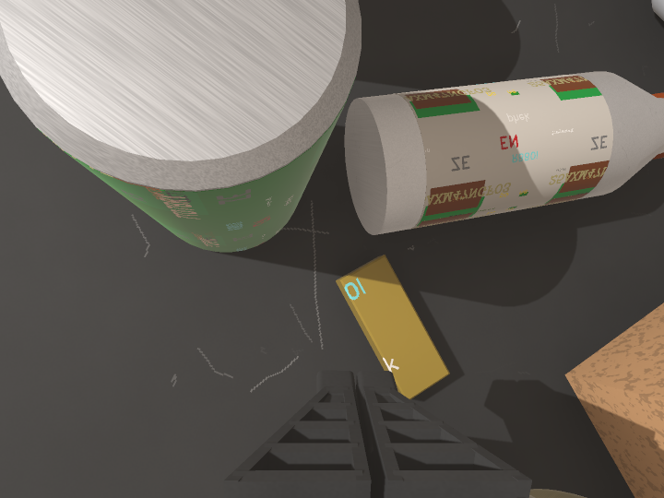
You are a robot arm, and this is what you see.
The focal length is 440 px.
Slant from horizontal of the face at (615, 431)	90°
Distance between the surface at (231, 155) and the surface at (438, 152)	3.9 in
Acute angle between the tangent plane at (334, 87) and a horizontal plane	44°
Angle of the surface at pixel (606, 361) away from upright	0°
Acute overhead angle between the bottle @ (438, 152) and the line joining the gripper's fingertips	12°
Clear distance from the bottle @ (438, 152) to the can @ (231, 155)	0.9 in
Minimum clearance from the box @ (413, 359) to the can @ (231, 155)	1.3 in
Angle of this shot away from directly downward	12°
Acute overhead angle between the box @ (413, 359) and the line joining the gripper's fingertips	60°
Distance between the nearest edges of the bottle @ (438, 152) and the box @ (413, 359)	0.5 in
